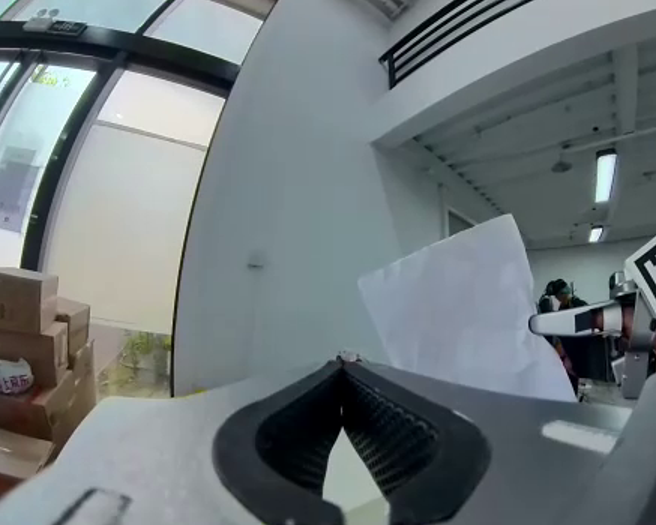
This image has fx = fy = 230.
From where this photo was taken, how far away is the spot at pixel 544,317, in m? Roughly 0.203 m
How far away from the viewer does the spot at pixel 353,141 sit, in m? Roughly 1.676 m
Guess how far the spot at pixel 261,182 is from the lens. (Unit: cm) Roughly 125.6 cm
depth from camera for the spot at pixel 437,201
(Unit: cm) Roughly 233.1 cm
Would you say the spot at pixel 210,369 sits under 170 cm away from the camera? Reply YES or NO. YES
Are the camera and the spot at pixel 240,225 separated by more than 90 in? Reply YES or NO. NO
